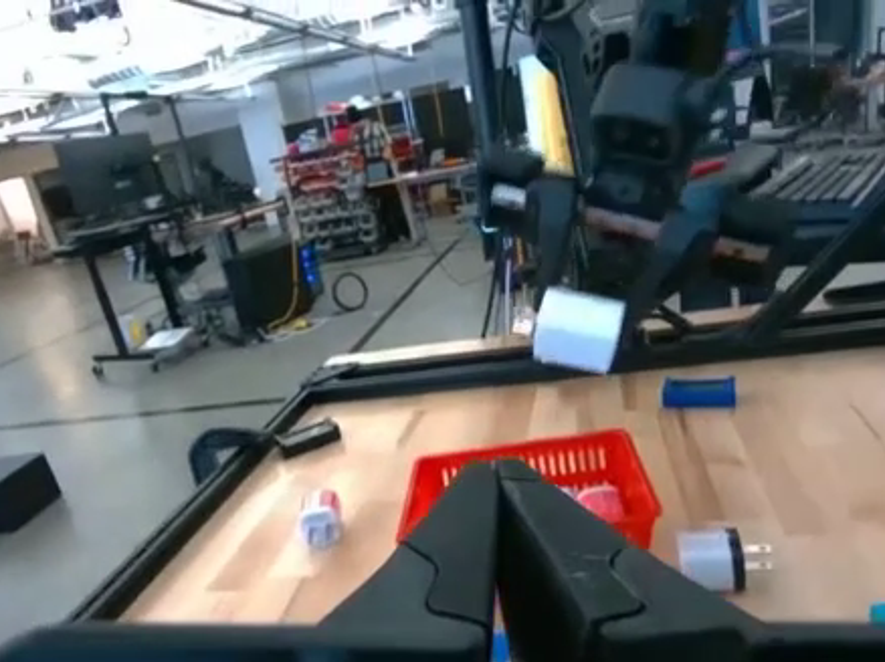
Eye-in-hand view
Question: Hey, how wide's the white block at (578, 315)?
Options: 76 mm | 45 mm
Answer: 45 mm

